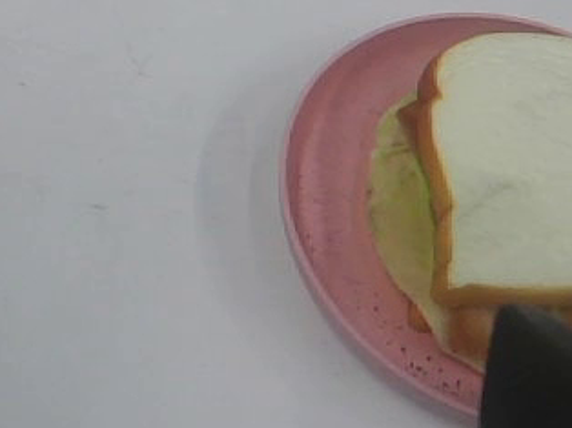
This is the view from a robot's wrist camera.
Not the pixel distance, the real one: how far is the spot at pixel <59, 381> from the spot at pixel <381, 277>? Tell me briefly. Around 14.7 centimeters.
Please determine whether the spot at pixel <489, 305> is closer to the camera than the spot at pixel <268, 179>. yes
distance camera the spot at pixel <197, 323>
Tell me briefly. About 40.1 centimeters.
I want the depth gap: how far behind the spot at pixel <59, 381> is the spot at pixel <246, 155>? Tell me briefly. 6.3 centimeters farther.
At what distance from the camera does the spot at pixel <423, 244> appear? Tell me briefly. 40.4 centimeters from the camera.
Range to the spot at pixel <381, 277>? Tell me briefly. About 41.4 centimeters.
